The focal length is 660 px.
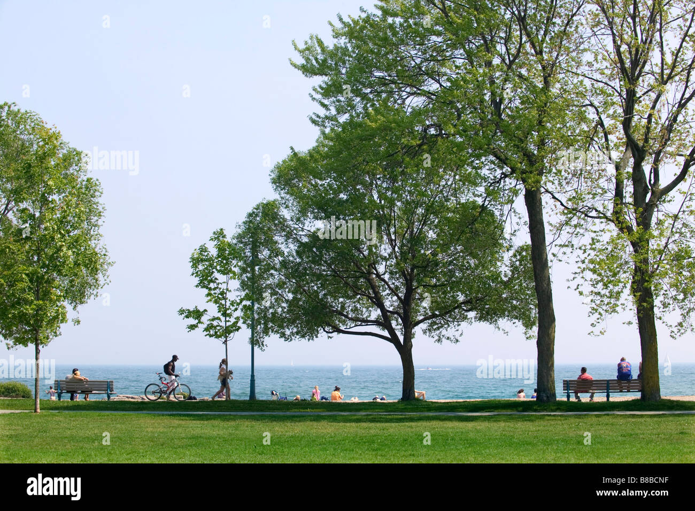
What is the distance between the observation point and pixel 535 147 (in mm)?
21344

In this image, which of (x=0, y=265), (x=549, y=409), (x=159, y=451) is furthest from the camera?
(x=0, y=265)

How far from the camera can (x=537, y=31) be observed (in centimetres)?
2223

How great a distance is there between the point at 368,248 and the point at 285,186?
243 inches

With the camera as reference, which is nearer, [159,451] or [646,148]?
[159,451]

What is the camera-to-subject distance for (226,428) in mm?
16234

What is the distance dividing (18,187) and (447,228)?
1563 centimetres

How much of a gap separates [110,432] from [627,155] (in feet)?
61.0

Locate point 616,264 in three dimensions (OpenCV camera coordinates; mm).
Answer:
(8103, 266, 19719)

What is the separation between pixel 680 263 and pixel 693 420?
15.4ft

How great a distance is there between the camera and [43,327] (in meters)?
21.0

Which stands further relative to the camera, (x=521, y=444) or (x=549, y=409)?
(x=549, y=409)

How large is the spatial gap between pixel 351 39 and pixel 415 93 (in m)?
3.51

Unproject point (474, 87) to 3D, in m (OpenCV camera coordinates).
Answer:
(3.97, -5.25, 20.47)

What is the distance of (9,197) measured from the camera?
3281 cm

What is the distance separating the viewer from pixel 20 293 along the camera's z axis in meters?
20.6

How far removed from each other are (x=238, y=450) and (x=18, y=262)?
17.4 metres

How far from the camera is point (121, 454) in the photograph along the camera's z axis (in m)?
11.5

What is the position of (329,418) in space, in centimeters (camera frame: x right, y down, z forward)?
(-55, 485, 1950)

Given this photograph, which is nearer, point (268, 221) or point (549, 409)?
point (549, 409)

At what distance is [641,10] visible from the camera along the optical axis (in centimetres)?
2183

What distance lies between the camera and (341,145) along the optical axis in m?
24.7

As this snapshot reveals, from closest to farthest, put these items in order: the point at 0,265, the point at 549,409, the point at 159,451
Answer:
the point at 159,451, the point at 549,409, the point at 0,265
